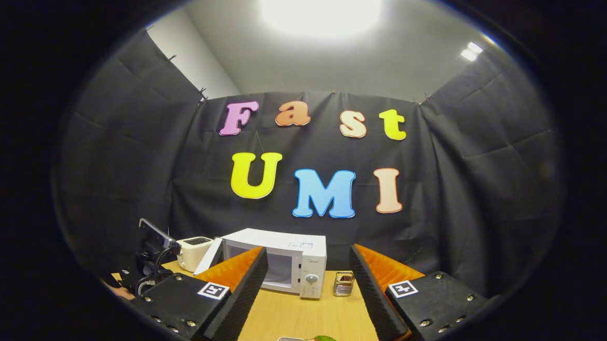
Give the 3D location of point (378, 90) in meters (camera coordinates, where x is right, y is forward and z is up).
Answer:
(1.192, 2.244, 1.493)

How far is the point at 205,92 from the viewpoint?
1293mm

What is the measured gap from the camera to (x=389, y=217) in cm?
82.0

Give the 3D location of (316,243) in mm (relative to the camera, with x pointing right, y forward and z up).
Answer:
(52, 617, -335)

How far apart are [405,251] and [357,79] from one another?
2561 millimetres

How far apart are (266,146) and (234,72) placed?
219.1 cm

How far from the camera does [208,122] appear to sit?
1120mm

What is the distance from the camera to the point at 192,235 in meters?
0.856

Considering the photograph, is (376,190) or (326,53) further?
(326,53)

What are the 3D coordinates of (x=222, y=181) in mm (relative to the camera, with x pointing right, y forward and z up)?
(-507, 951, -76)

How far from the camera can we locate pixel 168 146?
910 mm

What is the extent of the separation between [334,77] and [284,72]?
30.96 inches

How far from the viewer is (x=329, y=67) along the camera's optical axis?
2.002 m

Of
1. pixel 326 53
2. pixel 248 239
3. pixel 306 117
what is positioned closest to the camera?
pixel 248 239

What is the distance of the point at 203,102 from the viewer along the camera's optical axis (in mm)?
1188

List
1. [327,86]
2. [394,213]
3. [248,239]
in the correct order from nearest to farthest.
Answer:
[248,239] → [394,213] → [327,86]

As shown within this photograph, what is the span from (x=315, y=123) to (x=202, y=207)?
958 millimetres

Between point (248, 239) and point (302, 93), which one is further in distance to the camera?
point (302, 93)

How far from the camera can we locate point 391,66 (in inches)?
65.29

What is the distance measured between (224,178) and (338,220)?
734 mm

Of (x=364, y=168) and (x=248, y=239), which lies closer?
(x=248, y=239)

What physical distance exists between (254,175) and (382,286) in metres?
0.948

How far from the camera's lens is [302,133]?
1026 millimetres
